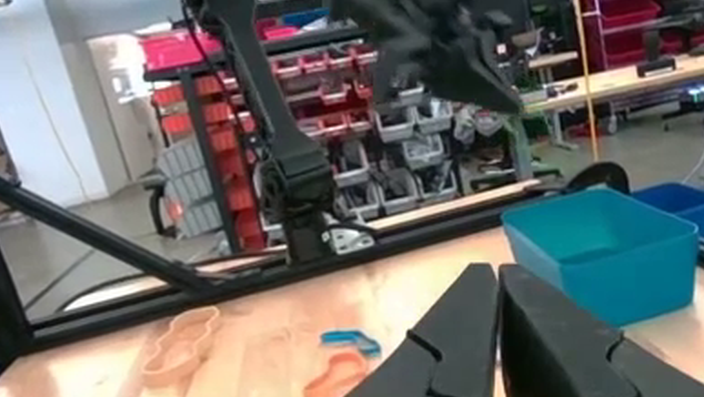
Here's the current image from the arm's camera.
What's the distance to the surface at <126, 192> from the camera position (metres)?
5.42 m
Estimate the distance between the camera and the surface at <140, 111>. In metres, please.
5.48 m
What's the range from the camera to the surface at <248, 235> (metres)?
2.84 m
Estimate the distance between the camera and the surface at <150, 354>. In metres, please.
0.66 m
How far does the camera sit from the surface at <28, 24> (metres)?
5.15 m
